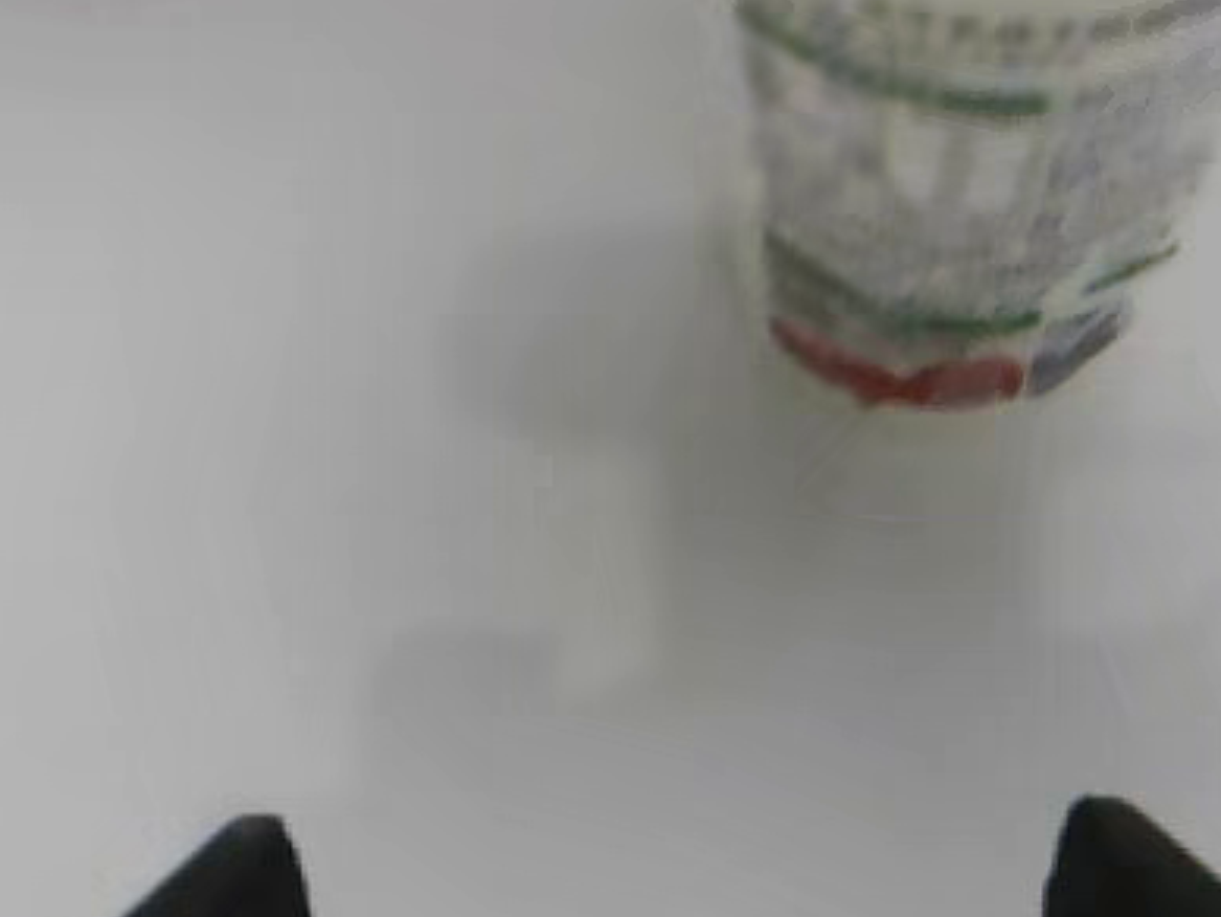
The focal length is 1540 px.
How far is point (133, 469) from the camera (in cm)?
19.2
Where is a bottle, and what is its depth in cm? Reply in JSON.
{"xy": [993, 177], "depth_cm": 11.8}
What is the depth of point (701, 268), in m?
0.19
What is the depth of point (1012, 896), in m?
0.17
